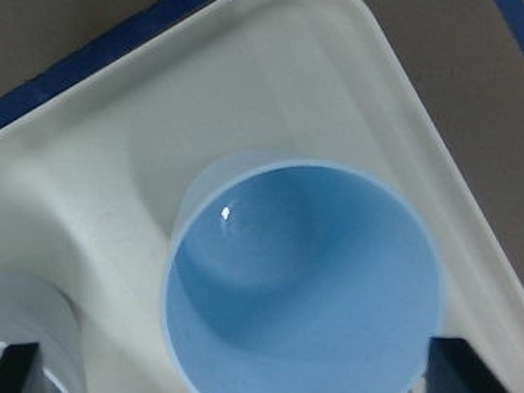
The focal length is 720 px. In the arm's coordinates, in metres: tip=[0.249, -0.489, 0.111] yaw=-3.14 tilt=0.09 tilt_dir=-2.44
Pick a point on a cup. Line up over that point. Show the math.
Cup: pixel (304, 289)
Where the gripper would land: (192, 250)
Error right in the image ~ 0.040 m
Error up in the image ~ -0.015 m
Image right, in the arm's axes = (cos(yaw), sin(yaw)) = (cos(-3.14), sin(-3.14)) = (-1.000, -0.002)
Image up, in the arm's axes = (-sin(yaw), cos(yaw)) = (0.002, -1.000)
Move = error right * image right + error up * image up = 0.040 * (-1.000, -0.002) + (-0.015) * (0.002, -1.000) = (-0.040, 0.015) m
New position = tip + move = (0.249, -0.489) + (-0.040, 0.015) = (0.209, -0.474) m
Length of the move = sqrt((-0.040)**2 + 0.015**2) = 0.043 m
Lined up before moving (within 0.02 m)? 0.043 >= 0.02, so no
